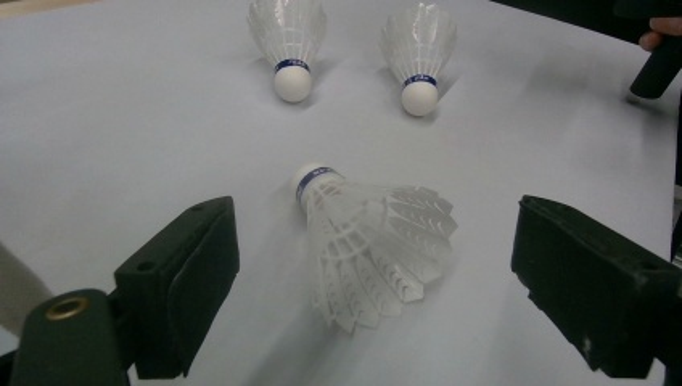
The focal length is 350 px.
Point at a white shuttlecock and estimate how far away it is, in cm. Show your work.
Pixel: (382, 229)
Edge pixels: (308, 252), (456, 225)
Size in pixels = sqrt((456 - 308)^2 + (252 - 225)^2) = 150 px
Actual size: about 6.8 cm
Depth = focal length * actual size / size in pixels = 350 * 6.8 / 150 = 15.9 cm
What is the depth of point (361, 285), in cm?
15.6
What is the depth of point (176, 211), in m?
0.174
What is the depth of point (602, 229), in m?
0.076
